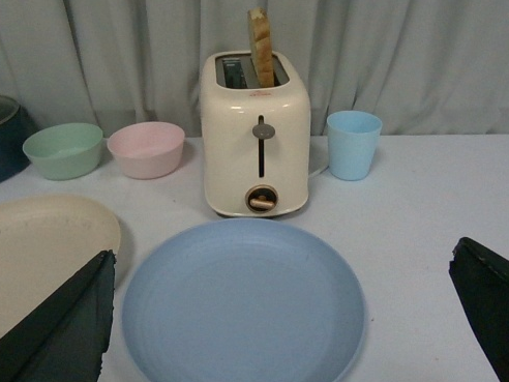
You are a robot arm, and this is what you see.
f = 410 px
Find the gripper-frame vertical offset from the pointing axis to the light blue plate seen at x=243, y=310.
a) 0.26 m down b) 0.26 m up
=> a) 0.26 m down
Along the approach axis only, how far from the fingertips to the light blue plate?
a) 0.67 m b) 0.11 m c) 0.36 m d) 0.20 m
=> d) 0.20 m
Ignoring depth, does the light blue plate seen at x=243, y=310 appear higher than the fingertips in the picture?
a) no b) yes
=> a) no
